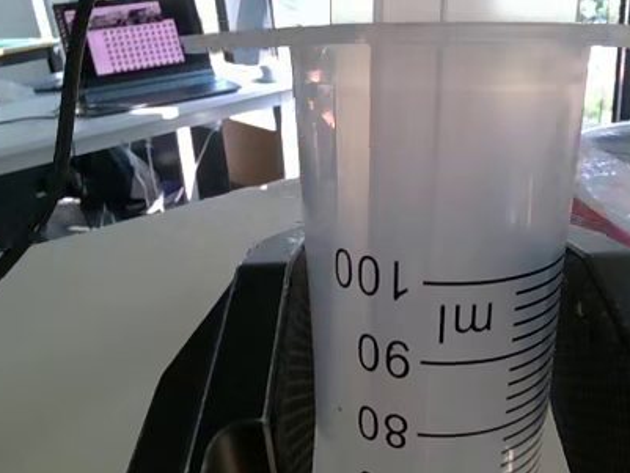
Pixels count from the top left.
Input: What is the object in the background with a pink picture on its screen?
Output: An open laptop
Input: For the log: distance between the spot at pixel [629, 341] and the syringe located at [424, 363]?
Output: 2.3 centimeters
Input: Range to the spot at pixel [440, 38]?
Output: 6.2 centimeters
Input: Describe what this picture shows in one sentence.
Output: A large translucent plastic syringe with upside-down millilitre markings is held up close to the camera by black gripper parts, with a white table and a laptop on a desk behind it.
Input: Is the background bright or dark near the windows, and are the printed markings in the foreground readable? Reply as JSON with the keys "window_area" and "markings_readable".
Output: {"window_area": "bright", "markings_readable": true}
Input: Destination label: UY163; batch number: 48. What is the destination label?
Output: The destination label is UY163.
Input: i need the depth for the spot at pixel [327, 216]
Output: 7.5 centimeters
